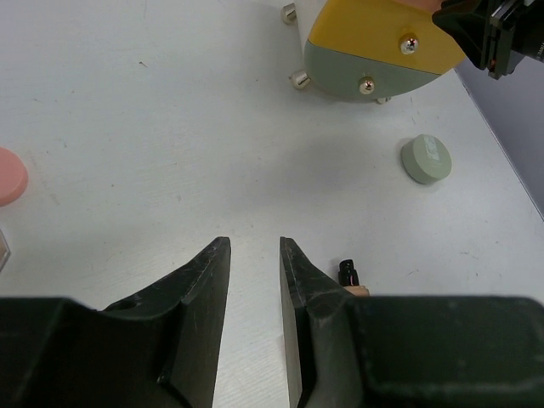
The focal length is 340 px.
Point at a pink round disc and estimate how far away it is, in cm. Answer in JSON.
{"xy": [14, 176], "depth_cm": 30.5}
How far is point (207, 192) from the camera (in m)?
0.387
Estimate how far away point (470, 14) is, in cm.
27.9
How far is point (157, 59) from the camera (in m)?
0.419
